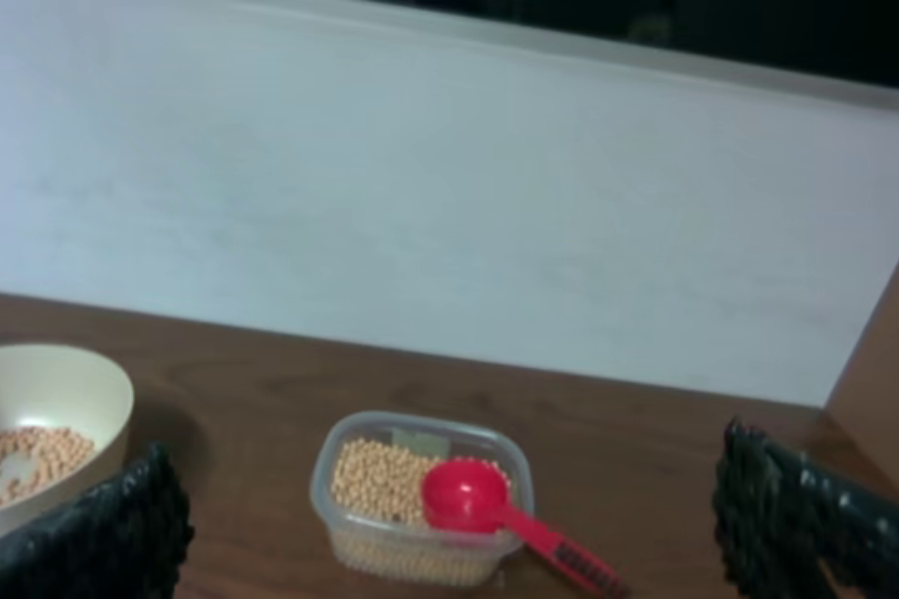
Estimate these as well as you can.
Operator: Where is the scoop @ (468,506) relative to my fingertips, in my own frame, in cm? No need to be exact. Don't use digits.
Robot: two centimetres right, twenty-four centimetres down, twenty-three centimetres forward
